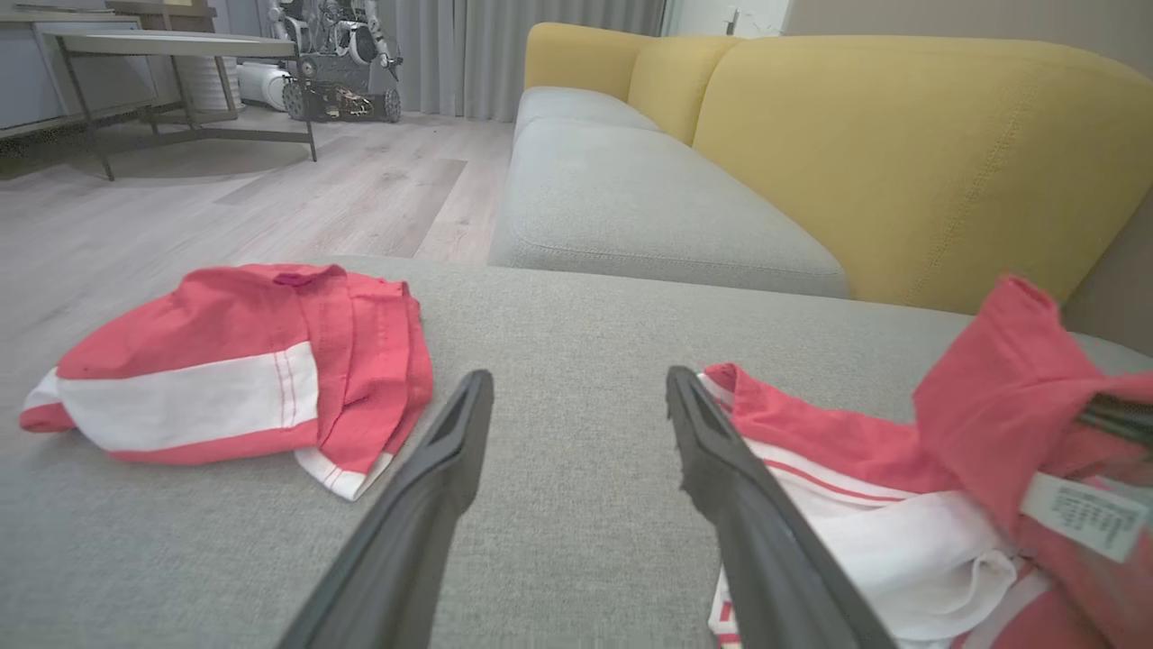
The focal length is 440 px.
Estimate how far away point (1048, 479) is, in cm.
14.8
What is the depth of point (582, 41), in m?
2.457
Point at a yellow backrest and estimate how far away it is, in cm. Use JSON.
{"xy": [950, 151], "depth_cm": 57.8}
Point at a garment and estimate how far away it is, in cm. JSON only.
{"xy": [266, 363], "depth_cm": 22.4}
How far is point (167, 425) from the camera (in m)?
0.208
